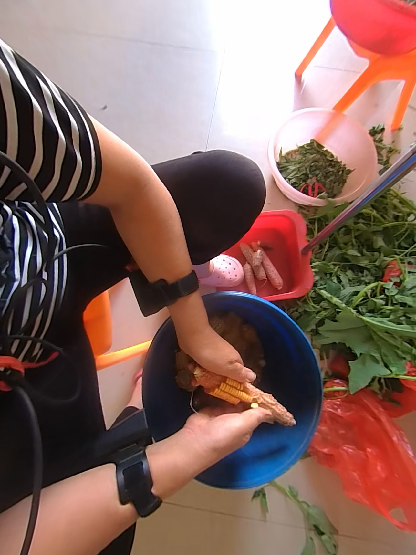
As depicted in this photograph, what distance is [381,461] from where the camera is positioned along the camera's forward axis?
62.2cm

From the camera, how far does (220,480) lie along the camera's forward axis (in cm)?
37.4

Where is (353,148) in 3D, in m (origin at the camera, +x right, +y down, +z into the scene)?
(0.534, -0.476, 0.858)

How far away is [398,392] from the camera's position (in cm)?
65.8

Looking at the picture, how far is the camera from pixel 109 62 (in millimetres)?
971

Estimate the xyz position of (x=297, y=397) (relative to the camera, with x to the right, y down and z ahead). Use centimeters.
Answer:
(18.1, 24.4, 47.3)

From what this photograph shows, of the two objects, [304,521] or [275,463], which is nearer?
[275,463]

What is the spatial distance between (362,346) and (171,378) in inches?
21.47

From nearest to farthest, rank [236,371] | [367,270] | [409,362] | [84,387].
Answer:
1. [236,371]
2. [84,387]
3. [409,362]
4. [367,270]

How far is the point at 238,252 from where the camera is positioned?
82.3 centimetres

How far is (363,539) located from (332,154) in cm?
125.6

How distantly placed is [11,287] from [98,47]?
3.891 ft

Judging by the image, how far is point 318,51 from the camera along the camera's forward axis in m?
0.909

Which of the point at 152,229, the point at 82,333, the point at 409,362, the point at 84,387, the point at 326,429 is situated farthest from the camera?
the point at 326,429

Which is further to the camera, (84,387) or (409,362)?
(409,362)

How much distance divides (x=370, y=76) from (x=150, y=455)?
3.479 feet

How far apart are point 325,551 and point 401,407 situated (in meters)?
0.504

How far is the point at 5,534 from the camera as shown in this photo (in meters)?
0.227

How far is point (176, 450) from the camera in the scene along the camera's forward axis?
29.2 cm

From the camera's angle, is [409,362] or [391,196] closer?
[409,362]

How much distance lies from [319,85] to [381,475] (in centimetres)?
142.1

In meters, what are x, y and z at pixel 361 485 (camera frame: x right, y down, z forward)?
(0.404, 0.547, 0.614)

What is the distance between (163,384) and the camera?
2.173 ft
